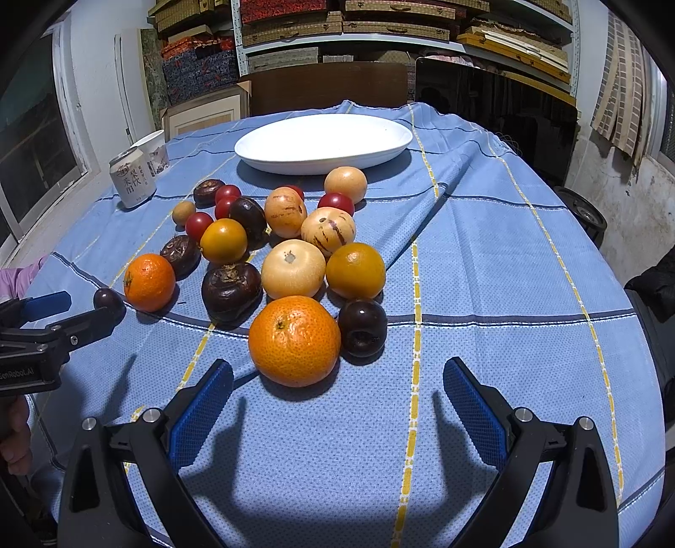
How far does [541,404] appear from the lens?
0.113 m

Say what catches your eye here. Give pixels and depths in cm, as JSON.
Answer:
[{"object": "empty white oval plate", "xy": [325, 143], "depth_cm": 36.8}]

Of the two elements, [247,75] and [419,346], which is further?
[247,75]

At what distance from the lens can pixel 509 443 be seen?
0.176 ft

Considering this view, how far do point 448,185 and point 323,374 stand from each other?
236mm

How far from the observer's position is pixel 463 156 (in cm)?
29.3

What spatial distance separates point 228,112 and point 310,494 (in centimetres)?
159.1

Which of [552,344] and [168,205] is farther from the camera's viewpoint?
[168,205]

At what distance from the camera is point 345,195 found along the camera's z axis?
0.732ft

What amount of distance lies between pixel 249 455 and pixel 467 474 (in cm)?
11.3

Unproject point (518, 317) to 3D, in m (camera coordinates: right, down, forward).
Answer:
(0.131, 0.022, 0.156)

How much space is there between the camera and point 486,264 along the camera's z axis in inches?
7.53

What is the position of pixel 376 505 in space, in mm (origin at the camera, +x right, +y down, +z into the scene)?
(18, 105, 91)

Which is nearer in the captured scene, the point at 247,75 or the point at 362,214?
the point at 362,214

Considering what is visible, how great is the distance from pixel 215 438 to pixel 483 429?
5.13 inches

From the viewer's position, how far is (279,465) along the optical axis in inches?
4.19

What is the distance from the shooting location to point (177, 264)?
0.188 metres

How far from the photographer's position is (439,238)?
21.3cm
